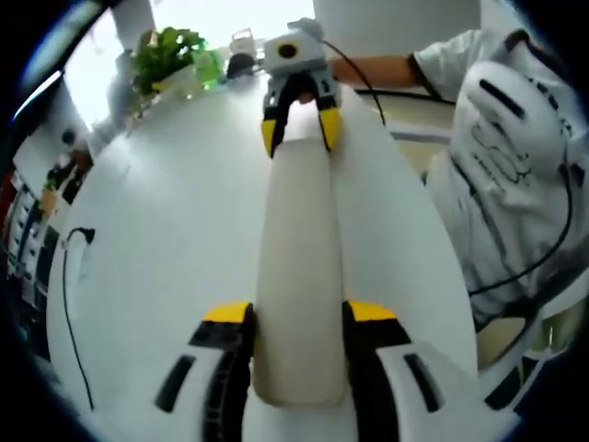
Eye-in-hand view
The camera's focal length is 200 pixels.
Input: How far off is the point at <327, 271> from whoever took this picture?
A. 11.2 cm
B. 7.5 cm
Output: A
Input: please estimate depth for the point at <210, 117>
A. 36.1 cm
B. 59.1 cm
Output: A
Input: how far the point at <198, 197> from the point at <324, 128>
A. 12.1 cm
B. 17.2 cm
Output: B
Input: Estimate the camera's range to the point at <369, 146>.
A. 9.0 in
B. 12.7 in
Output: A
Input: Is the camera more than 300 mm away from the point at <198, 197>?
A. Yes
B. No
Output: B
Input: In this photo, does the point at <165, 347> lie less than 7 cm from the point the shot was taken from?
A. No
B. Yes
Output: A
